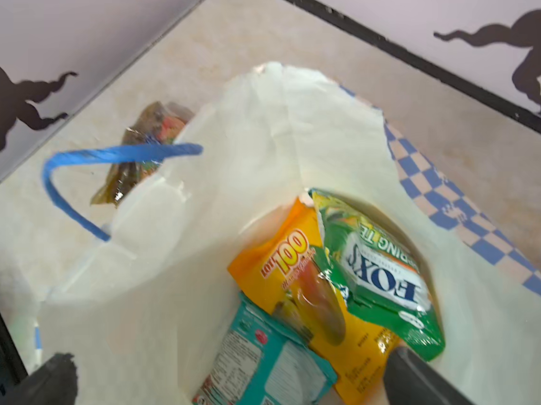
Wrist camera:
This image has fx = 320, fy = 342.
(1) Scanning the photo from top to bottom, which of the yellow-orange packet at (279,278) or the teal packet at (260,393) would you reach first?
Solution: The yellow-orange packet.
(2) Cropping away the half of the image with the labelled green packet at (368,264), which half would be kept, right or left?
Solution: Left.
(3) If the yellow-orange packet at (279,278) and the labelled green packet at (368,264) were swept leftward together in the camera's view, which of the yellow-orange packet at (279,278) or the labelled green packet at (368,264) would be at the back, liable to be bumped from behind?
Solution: The labelled green packet.
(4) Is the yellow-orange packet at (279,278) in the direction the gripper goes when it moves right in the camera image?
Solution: Yes.
